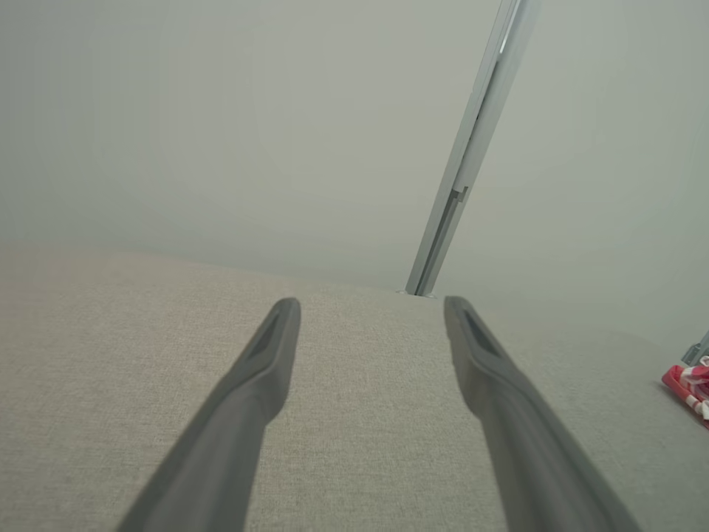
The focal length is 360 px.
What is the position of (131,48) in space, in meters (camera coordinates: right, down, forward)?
(-0.343, -0.334, 0.577)

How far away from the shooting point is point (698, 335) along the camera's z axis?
102.0 cm

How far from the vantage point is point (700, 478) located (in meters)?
0.28

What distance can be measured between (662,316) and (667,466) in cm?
91.5

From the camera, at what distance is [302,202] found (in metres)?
0.71

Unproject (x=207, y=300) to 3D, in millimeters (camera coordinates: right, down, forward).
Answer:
(-147, 35, 373)

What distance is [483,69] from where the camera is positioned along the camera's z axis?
67.2 cm

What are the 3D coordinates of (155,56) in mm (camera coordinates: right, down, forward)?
(-311, -327, 587)

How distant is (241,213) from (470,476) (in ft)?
1.98

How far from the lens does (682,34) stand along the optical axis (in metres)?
0.68

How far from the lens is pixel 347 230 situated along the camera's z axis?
0.75 m

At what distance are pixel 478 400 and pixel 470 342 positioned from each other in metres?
0.01

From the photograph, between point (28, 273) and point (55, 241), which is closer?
point (28, 273)

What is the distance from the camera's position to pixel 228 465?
0.06 m

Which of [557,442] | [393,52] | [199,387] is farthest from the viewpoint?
[393,52]

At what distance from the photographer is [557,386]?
1.199 feet

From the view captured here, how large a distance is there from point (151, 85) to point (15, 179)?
0.932 feet

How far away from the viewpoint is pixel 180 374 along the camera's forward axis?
10.64 inches

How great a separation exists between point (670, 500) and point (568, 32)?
76.2 cm

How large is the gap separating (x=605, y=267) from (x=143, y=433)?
3.327 feet

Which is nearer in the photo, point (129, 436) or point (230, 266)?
point (129, 436)

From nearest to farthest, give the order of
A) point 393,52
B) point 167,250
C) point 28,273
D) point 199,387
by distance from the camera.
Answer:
point 199,387 < point 28,273 < point 393,52 < point 167,250
